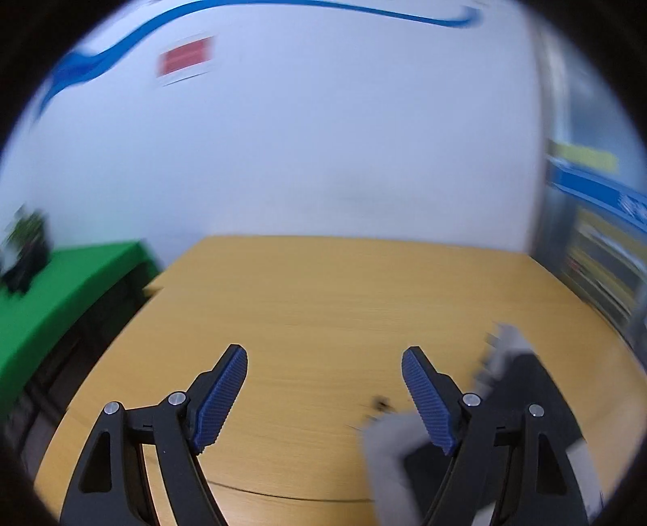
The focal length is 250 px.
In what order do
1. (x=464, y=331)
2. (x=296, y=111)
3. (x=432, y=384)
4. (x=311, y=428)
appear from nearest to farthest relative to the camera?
(x=432, y=384) < (x=311, y=428) < (x=464, y=331) < (x=296, y=111)

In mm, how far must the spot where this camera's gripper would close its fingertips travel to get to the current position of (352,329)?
275

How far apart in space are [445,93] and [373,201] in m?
0.418

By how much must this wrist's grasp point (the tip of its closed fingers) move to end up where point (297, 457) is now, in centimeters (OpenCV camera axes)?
(-2.9, 14.9, 8.2)

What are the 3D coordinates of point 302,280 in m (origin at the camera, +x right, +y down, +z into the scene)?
(-0.049, 0.001, 0.533)

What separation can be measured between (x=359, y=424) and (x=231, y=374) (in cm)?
21.4

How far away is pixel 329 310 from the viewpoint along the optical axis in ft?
1.442

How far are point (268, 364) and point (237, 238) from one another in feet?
1.745

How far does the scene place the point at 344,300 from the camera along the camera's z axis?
1.550ft

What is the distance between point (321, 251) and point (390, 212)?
0.246 metres

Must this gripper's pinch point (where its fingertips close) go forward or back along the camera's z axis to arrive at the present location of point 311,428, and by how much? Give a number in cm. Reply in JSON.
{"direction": "forward", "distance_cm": 11.4}

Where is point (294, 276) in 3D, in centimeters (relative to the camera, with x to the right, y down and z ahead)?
(-6.8, -0.8, 54.9)

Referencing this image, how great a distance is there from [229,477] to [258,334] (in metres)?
0.230

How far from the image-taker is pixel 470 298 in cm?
48.1

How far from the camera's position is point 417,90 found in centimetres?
52.4

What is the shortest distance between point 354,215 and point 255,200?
11.78 inches

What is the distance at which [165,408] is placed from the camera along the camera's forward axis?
6.4 centimetres

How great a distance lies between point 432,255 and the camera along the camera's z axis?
674 millimetres

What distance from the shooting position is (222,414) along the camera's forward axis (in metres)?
0.078

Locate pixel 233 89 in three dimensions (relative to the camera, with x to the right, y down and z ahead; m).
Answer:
(-0.258, -0.532, 0.519)

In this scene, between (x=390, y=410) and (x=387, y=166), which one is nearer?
(x=390, y=410)

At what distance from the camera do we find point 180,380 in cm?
28.5

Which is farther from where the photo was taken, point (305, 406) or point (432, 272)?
point (432, 272)

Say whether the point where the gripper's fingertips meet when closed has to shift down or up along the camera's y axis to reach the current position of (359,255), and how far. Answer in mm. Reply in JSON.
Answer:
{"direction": "up", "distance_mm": 97}

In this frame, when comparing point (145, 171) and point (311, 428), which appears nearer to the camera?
point (311, 428)

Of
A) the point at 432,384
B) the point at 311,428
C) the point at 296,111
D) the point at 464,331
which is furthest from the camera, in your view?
the point at 296,111

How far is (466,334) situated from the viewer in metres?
0.383
